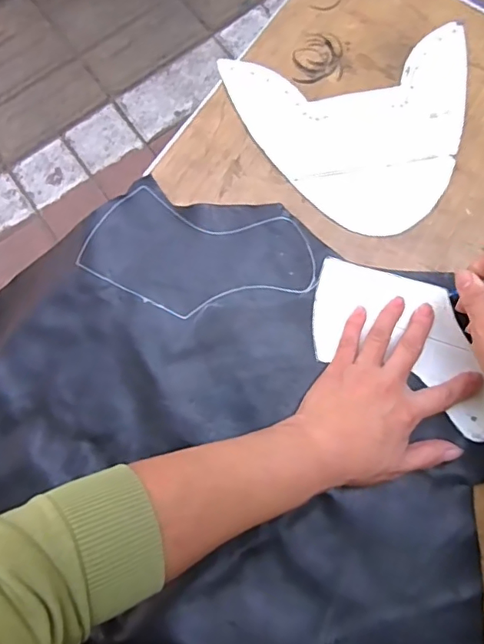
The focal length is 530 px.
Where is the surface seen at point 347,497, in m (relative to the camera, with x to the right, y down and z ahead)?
(0.079, 0.131, 0.400)

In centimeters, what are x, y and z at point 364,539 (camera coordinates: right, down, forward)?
(9.0, 16.0, 39.5)

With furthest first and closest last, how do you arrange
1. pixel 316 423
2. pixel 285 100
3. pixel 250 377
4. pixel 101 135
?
pixel 101 135 > pixel 285 100 > pixel 250 377 > pixel 316 423

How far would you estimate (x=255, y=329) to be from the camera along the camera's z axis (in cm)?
43.2

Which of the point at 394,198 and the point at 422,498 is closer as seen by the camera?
the point at 422,498

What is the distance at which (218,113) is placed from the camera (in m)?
0.478

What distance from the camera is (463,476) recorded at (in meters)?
0.406

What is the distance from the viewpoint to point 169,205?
45.4 centimetres

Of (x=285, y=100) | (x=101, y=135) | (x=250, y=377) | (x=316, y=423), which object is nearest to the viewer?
(x=316, y=423)

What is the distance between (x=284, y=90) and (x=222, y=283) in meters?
0.197

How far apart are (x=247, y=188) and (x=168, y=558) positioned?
303 mm

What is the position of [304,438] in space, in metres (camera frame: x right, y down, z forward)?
(0.043, 0.080, 0.365)

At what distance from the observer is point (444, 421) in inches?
16.28

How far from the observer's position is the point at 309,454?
35.7 cm

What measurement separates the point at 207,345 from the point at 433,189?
9.46 inches

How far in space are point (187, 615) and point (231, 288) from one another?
0.244 m

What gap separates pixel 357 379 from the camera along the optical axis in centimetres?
39.1

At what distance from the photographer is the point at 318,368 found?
0.422 meters

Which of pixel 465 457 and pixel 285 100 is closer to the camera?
pixel 465 457

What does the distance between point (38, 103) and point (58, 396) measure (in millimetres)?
911

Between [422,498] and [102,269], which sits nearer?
[422,498]

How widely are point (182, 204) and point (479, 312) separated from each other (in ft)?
0.832

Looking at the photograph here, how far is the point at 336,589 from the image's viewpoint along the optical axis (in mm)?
385
